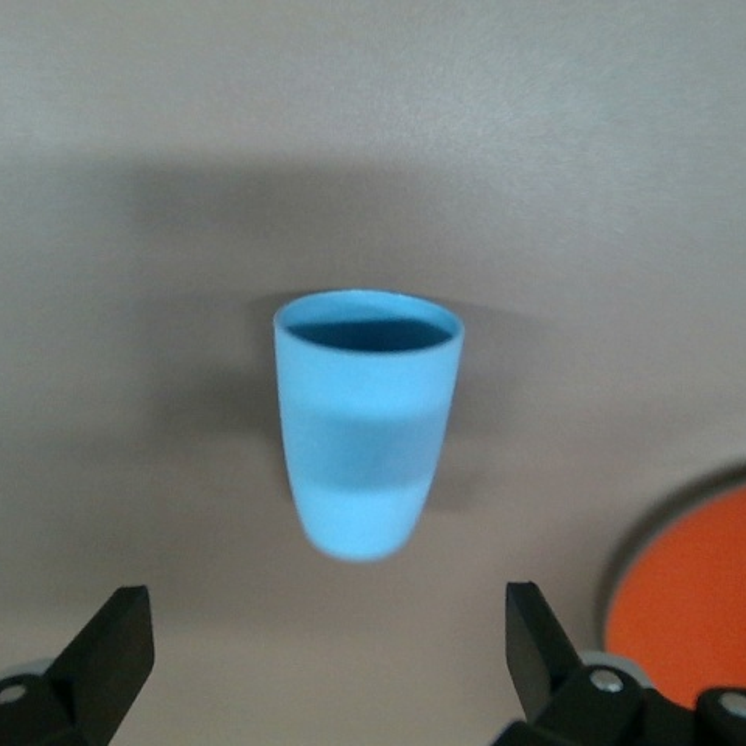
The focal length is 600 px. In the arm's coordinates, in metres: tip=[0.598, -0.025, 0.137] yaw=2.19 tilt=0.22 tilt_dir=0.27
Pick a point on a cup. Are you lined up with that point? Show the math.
Cup: pixel (366, 421)
Going straight down, the gripper lands at: (354, 466)
Error right in the image ≈ 0.005 m
Error up in the image ≈ 0.020 m
Image right, in the arm's axes = (cos(yaw), sin(yaw)) = (cos(2.19), sin(2.19)) = (-0.580, 0.814)
Image up, in the arm's axes = (-sin(yaw), cos(yaw)) = (-0.814, -0.580)
Move = error right × image right + error up × image up = 0.005 × (-0.580, 0.814) + 0.020 × (-0.814, -0.580) = (-0.019, -0.008) m
New position = tip + move = (0.598, -0.025) + (-0.019, -0.008) = (0.579, -0.033) m
Distance to move = √((-0.019)² + (-0.008)²) = 0.021 m
Lined up (within 0.02 m)? 0.021 ≥ 0.02, so no
